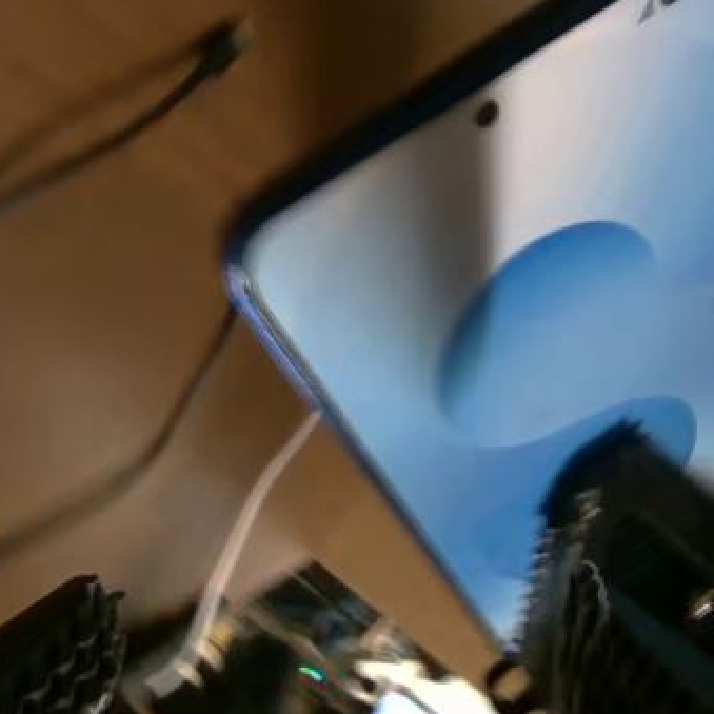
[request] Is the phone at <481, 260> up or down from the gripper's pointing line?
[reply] Shift up.
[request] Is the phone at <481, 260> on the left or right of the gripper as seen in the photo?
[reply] Looks like right.
